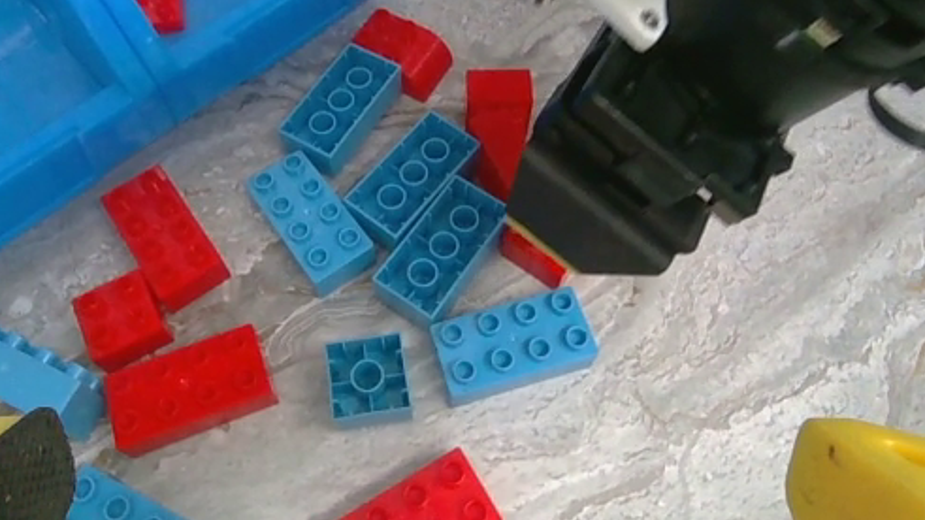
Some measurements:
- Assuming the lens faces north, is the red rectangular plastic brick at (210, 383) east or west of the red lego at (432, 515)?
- west
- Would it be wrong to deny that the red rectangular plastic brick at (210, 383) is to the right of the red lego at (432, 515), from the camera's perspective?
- no
